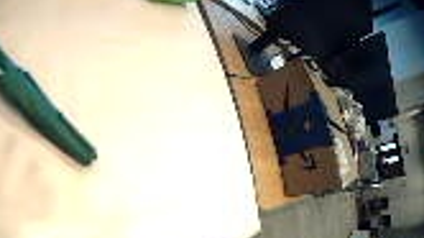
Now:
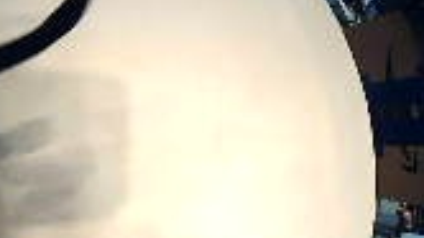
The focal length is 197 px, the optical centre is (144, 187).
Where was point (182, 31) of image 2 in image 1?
[121, 88]
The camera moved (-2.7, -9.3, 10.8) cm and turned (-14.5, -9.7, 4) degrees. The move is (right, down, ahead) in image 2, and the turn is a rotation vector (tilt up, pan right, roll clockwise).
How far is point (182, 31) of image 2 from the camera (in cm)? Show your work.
Match in image 1: (121, 88)
Lens distortion: too large to triangulate
Depth by eye ≈ 10.6 cm
